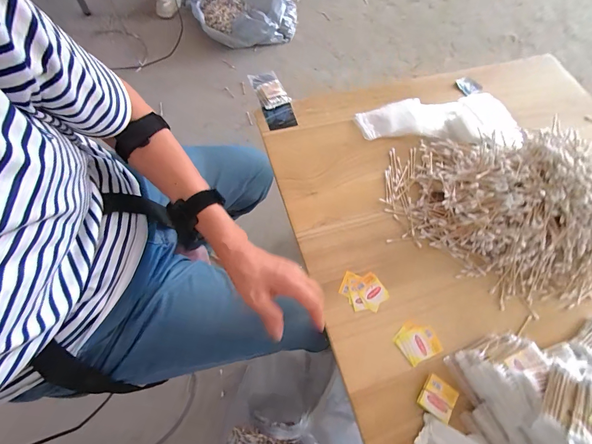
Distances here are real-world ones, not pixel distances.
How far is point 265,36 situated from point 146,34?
25.37 inches

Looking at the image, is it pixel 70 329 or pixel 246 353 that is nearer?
pixel 70 329

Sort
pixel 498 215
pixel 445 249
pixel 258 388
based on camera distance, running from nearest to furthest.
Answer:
pixel 498 215
pixel 445 249
pixel 258 388

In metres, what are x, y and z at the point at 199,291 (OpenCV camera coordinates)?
(-0.141, 0.101, 0.414)

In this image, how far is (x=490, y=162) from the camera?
1.535 ft

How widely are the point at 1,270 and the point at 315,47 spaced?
1617 millimetres

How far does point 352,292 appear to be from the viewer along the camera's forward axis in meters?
0.446

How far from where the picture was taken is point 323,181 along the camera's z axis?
531 millimetres

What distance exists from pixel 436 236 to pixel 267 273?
0.318m

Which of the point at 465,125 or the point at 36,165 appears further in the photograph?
the point at 465,125

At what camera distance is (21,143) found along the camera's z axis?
0.646 ft

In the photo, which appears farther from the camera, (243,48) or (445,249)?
(243,48)

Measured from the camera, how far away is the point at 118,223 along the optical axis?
34.1 cm

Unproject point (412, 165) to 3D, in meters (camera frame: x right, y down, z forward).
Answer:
(0.228, -0.111, 0.556)

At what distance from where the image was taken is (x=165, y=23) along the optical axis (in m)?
1.409

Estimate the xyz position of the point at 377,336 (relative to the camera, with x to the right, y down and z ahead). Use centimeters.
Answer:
(12.2, 17.1, 42.3)

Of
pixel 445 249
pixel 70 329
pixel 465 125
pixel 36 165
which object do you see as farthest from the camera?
pixel 465 125

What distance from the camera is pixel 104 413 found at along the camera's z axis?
754 mm

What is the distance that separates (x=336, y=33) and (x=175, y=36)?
0.838 meters

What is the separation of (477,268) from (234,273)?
397 millimetres

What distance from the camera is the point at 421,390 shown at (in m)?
0.392

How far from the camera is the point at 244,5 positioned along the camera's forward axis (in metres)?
1.360

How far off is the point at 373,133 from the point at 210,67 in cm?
113.3
